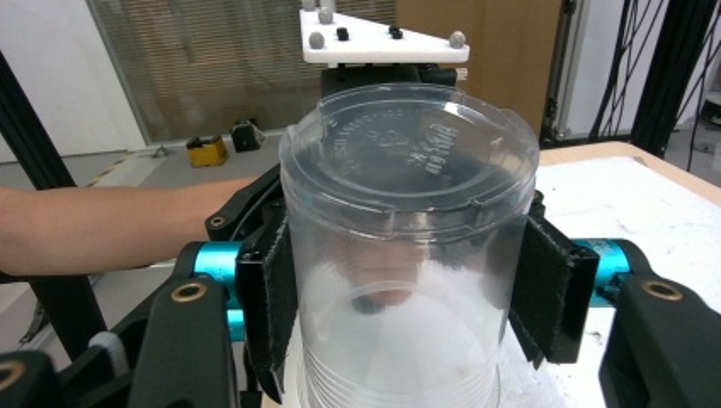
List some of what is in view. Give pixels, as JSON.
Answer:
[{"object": "cup", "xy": [408, 196]}]

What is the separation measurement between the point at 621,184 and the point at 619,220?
94mm

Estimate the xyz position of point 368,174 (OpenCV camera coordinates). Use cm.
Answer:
(0.2, -0.6, 7.4)

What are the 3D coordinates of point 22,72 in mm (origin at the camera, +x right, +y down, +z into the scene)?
(-1796, -699, 1958)

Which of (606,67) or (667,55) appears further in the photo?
(606,67)

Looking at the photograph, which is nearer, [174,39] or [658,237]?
[658,237]

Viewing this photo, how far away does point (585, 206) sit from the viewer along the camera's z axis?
45.6 cm

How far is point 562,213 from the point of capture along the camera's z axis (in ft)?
1.475

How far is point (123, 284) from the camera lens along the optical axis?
3.977 ft

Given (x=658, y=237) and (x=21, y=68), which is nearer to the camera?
(x=658, y=237)

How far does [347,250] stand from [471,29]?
1.841 metres

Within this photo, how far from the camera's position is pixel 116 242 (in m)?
0.313

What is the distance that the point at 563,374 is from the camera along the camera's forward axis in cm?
27.2

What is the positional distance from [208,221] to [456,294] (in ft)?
0.354

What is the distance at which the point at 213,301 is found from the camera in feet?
0.204

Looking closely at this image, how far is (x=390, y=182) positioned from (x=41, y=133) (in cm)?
135.7

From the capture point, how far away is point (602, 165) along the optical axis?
542mm

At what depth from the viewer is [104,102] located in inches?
80.97
